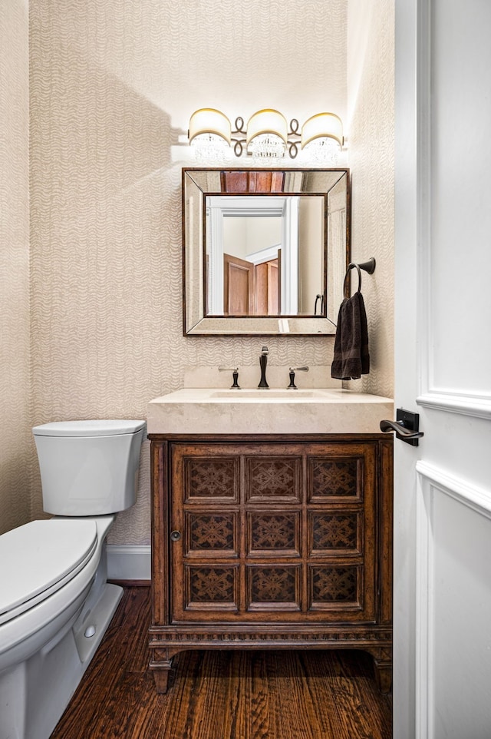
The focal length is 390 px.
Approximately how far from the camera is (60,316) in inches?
71.7

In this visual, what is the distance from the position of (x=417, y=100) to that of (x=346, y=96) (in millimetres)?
1347

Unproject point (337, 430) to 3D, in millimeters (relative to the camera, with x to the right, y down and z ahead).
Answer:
(277, 185, 1171)

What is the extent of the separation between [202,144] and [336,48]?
79cm

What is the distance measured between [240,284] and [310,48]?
3.79ft

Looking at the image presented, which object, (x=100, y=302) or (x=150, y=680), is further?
(x=100, y=302)

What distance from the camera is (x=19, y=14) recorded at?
1729 millimetres

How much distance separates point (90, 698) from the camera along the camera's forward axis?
1.16 m

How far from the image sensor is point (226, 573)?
1.18m

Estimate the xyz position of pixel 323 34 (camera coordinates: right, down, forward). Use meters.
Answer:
(0.36, -1.56, 1.81)

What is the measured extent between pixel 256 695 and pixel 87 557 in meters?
0.66

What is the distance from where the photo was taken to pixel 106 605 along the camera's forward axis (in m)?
1.58

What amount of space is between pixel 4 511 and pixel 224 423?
3.87 feet

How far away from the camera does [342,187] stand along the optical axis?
1772mm

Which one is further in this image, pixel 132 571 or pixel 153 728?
pixel 132 571

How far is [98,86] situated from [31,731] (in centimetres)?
239

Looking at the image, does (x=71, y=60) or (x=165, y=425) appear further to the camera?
(x=71, y=60)

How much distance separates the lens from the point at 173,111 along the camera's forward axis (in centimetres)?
181

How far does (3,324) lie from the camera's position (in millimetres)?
1647

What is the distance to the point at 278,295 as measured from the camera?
1806 millimetres

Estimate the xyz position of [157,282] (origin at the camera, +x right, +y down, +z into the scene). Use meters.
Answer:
(-0.41, -0.41, 1.82)
